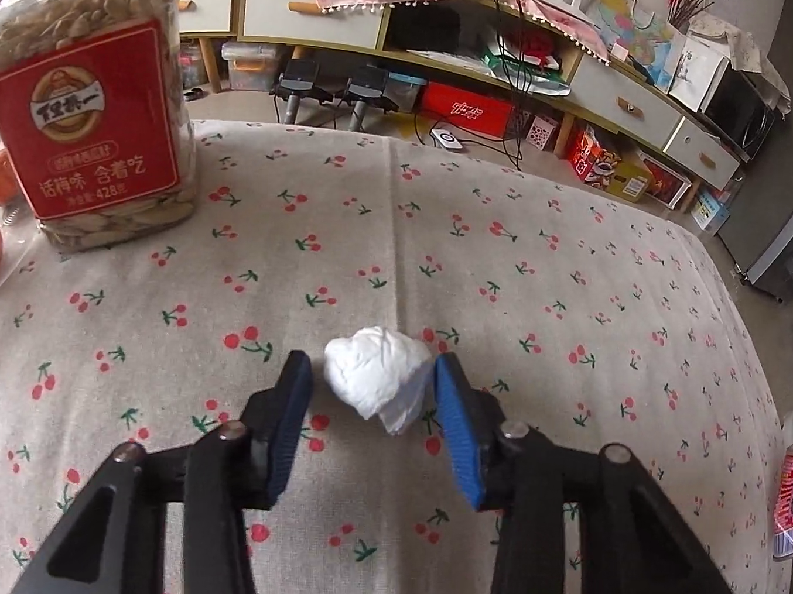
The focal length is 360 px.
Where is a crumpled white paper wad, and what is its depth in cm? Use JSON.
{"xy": [378, 377], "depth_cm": 10.6}
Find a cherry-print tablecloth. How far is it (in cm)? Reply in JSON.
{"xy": [562, 268], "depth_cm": 19.1}
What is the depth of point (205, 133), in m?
0.20
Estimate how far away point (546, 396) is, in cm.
13.7
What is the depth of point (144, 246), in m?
0.14
